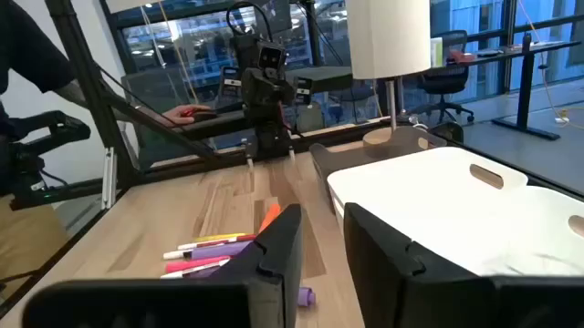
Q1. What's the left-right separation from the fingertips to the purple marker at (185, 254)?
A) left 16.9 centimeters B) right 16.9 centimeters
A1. A

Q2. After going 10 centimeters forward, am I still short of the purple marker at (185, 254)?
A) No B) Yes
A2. B

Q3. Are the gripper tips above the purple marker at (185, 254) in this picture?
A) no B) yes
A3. B

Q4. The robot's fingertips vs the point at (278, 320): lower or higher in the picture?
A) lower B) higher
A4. B

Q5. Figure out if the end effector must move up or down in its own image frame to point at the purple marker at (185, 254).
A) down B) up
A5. A

